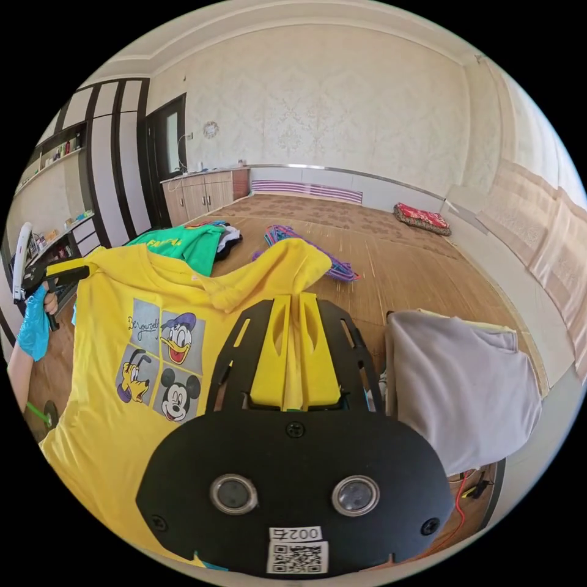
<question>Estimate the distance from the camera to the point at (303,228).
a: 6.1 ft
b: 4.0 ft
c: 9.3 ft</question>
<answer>b</answer>
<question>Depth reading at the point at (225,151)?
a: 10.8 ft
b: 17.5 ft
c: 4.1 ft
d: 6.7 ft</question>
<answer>d</answer>
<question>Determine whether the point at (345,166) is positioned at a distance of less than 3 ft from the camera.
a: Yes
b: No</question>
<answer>b</answer>
